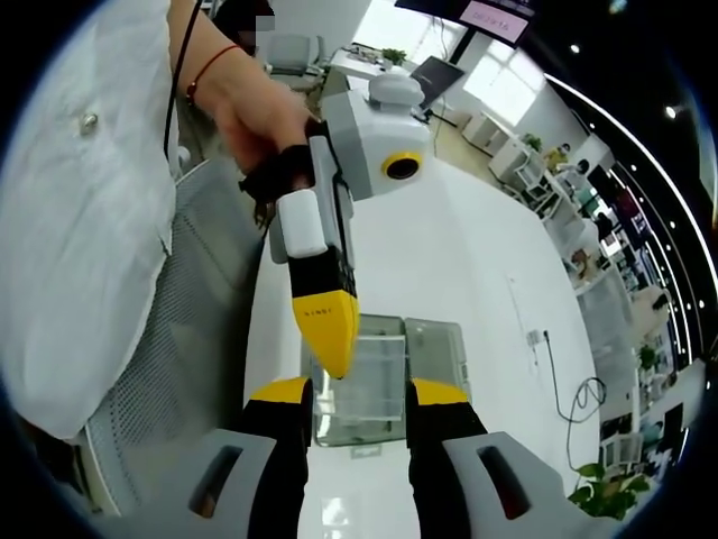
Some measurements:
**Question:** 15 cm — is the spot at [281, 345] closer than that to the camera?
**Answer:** no

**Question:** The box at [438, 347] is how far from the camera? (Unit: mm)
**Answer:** around 335 mm

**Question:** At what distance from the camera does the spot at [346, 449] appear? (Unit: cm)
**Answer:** around 24.0 cm

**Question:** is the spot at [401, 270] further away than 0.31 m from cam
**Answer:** yes

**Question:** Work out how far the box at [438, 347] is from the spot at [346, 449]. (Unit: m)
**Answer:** around 0.199 m

